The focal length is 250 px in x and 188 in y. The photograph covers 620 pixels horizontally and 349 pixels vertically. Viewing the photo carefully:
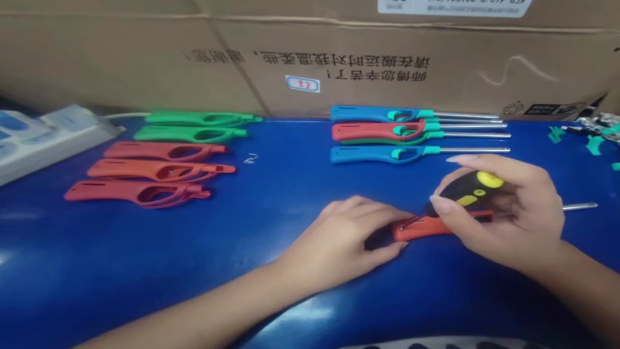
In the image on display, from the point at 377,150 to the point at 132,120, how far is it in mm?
375

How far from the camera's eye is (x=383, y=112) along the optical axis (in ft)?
1.178

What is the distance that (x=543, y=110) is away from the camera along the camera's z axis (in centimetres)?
30.9

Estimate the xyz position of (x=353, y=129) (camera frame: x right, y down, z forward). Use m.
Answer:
(0.061, -0.083, 0.346)

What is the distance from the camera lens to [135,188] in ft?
1.252

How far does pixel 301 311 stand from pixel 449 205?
211 mm

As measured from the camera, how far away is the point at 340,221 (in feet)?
0.765

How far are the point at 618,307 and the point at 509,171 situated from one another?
20.0 centimetres

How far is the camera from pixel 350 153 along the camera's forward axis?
1.130ft

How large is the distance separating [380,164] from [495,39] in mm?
230

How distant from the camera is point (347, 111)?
0.370 meters

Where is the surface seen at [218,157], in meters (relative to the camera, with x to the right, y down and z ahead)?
(-0.119, -0.031, 0.400)

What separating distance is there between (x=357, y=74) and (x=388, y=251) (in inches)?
11.27

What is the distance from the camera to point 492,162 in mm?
117

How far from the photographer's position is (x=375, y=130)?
1.119 ft

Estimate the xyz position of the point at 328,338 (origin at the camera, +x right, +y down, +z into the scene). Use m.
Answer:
(0.018, 0.201, 0.230)

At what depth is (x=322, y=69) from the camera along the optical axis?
0.325 metres
